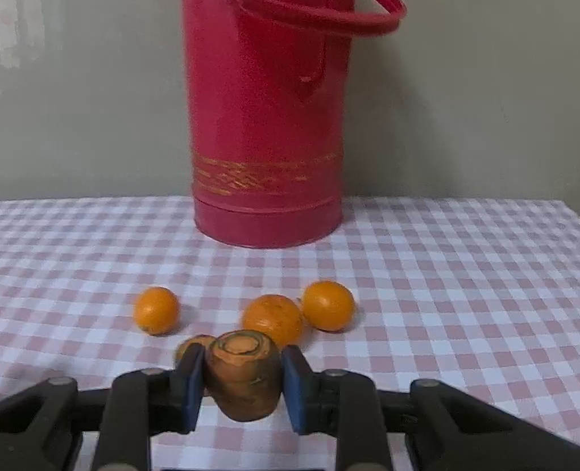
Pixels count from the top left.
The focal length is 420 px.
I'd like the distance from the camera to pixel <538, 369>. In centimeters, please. 24.3cm.
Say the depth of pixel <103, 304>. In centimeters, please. 30.1cm.
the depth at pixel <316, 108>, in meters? 0.340m.
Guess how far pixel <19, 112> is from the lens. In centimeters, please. 47.0cm.
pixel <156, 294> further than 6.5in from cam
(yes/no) Yes.
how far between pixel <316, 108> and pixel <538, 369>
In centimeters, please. 26.2cm.
